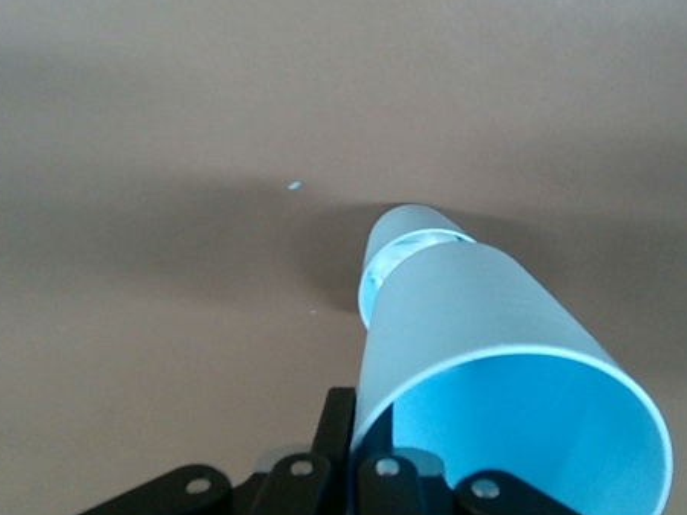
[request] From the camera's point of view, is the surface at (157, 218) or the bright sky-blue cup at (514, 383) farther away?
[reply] surface at (157, 218)
